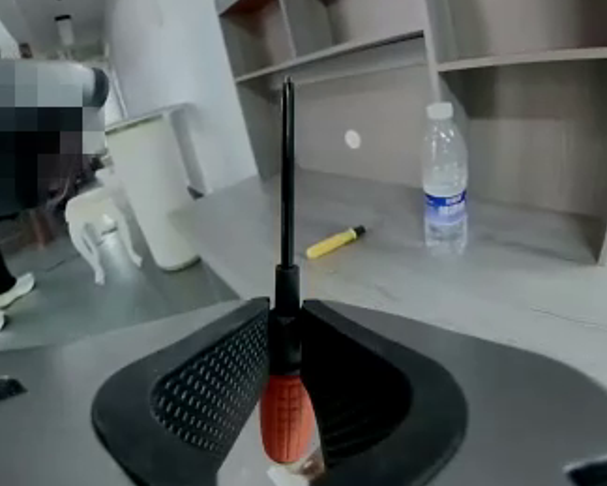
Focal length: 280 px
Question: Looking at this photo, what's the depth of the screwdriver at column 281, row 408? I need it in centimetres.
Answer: About 12.1cm.

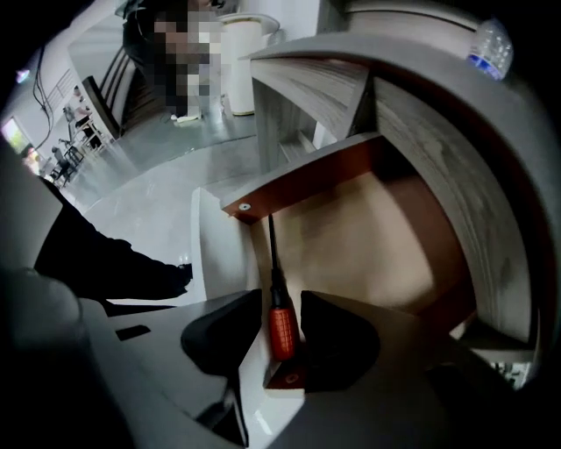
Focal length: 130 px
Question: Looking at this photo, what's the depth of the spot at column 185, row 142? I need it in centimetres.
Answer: About 67.2cm.

